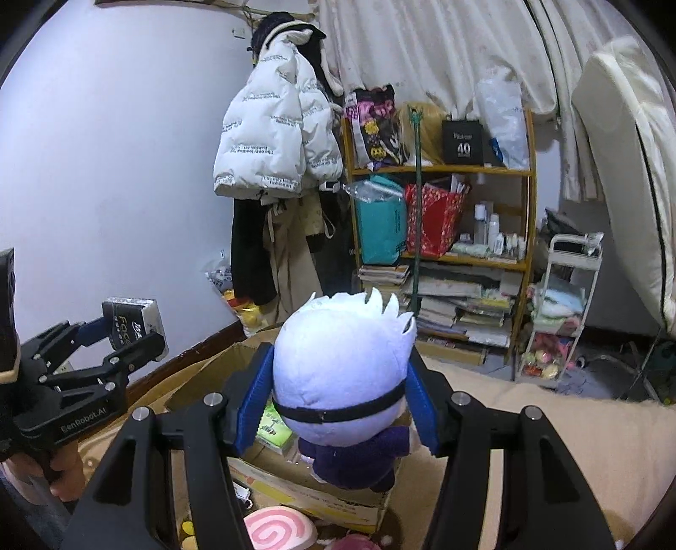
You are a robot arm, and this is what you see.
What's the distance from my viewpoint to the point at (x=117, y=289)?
It's roughly 80.0 cm from the lens.
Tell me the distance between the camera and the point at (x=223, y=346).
Around 125.4 cm.
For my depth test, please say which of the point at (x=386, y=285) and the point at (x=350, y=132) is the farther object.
That's the point at (x=386, y=285).
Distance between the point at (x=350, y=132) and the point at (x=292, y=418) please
~99.8 cm
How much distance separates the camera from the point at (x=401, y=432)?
The point at (x=401, y=432) sits about 11.0 cm away.
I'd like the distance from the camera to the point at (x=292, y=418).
Its depth is about 9.6 cm.
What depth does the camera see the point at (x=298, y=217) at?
The camera is 104.7 cm from the point at (x=298, y=217).
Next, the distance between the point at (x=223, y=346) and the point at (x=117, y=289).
63.2 cm or so.
